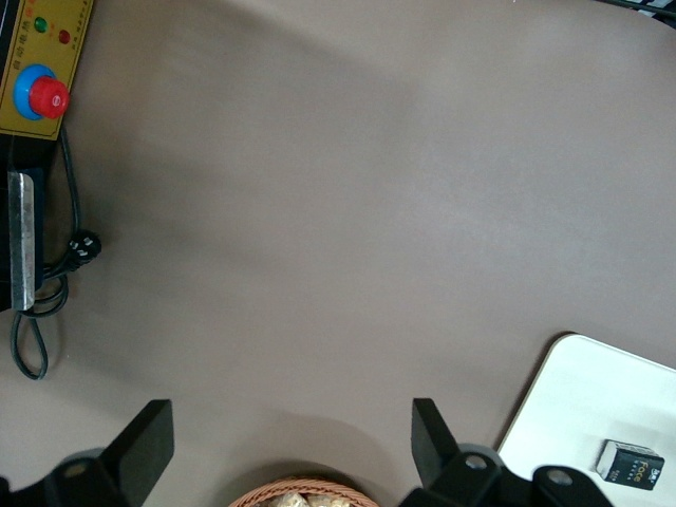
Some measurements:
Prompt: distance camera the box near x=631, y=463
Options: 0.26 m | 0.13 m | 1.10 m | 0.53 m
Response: 0.53 m

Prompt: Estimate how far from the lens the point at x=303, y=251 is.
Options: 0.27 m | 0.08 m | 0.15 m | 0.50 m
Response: 0.50 m

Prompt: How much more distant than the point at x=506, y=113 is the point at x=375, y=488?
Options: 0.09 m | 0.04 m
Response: 0.09 m

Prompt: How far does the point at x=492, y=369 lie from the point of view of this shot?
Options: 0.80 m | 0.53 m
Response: 0.53 m

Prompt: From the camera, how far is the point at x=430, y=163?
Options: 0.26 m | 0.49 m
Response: 0.49 m

